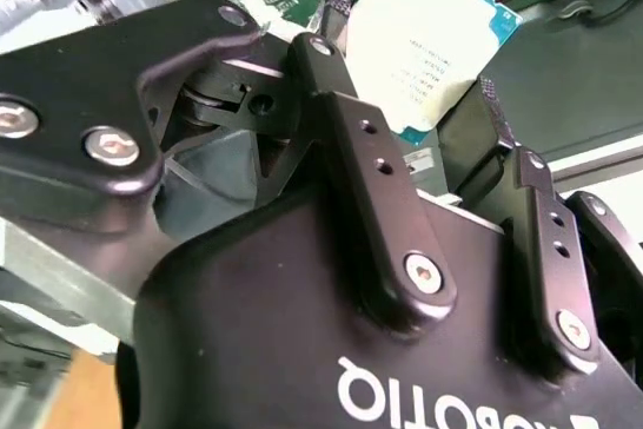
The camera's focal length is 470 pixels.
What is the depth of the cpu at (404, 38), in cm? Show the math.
Physical span ≈ 4.0 cm
Edge pixels: (353, 4), (471, 84)
Span in pixels = √((471 − 353)² + (84 − 4)²) = 143 px
Distance from the camera = focal length × physical span ÷ span in pixels = 470 × 4.0 ÷ 143 = 13.1 cm
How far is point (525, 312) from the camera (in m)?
0.070
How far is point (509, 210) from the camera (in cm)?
9.7
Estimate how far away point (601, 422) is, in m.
0.067
